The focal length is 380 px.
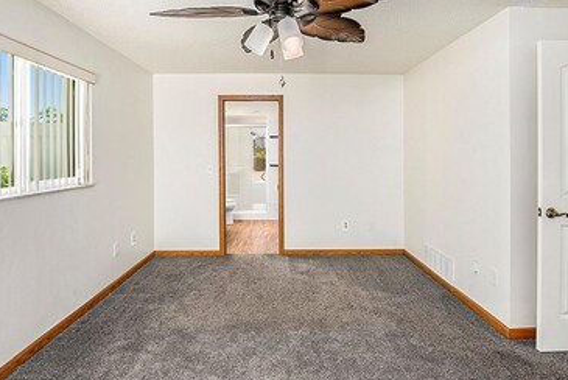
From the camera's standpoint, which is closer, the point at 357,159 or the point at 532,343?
the point at 532,343

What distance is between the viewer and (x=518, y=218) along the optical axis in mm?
2684

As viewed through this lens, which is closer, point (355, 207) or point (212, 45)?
point (212, 45)

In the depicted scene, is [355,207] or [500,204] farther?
[355,207]

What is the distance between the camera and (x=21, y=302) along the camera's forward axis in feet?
7.90

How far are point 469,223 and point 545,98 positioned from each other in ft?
3.93

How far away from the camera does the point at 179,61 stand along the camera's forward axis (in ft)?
13.1

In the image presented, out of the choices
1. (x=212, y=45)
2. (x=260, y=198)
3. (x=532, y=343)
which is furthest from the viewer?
(x=260, y=198)

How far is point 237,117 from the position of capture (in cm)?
782

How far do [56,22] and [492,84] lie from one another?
3.19 meters

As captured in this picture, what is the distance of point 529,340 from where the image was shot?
2.72 meters

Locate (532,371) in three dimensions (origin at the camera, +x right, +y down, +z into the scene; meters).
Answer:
(1.44, 1.04, 2.33)

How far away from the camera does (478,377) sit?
7.42ft

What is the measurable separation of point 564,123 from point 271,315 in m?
2.45

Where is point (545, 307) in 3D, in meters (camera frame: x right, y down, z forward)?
(1.68, 0.74, 2.54)

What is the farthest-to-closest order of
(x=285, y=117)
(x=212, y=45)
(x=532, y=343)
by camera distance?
(x=285, y=117) > (x=212, y=45) > (x=532, y=343)

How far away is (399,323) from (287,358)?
983 millimetres

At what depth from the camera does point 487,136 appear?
2.88 m

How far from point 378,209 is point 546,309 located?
242 cm

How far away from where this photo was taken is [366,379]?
2.25 metres

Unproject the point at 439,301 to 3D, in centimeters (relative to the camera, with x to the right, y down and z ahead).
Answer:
(133, 93, 338)

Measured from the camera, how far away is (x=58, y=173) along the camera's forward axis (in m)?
2.91

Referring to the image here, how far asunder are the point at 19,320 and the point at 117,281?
1.34 m
